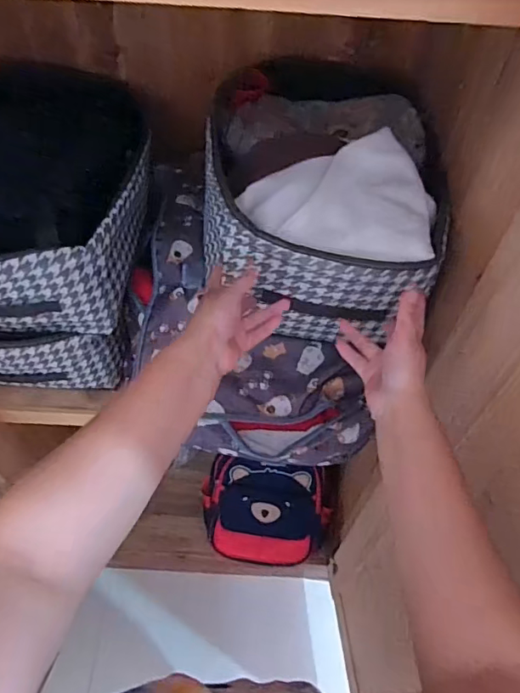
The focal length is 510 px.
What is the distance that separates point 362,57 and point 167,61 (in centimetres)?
32.8

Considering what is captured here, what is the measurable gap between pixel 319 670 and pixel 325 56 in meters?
1.34

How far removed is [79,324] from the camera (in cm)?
70.8

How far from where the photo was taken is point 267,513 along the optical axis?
4.078 feet

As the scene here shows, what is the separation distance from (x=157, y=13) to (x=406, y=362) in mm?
714

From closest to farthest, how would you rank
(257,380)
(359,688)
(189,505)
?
(257,380) → (359,688) → (189,505)

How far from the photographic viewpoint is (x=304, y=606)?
4.412 ft

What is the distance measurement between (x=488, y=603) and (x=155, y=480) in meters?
0.28

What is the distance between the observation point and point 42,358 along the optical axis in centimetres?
73.0

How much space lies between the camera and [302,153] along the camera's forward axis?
72.9 cm

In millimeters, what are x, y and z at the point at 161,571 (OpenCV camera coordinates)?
(-273, 627, 1408)

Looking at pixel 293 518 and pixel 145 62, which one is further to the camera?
pixel 293 518

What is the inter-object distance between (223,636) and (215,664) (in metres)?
0.07

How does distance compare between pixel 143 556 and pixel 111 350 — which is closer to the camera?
pixel 111 350

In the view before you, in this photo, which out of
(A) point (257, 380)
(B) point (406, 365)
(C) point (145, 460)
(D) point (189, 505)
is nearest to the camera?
(C) point (145, 460)

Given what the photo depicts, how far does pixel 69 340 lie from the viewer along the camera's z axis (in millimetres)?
722

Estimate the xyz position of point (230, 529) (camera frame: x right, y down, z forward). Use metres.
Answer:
(-0.072, 0.449, 1.244)

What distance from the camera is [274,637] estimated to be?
1339 millimetres

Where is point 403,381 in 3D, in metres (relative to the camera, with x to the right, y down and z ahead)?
(0.139, 0.034, 0.492)

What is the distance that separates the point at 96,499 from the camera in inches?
15.27

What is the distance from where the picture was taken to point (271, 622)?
1.36 m

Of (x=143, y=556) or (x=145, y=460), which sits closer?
(x=145, y=460)

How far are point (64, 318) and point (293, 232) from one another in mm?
336
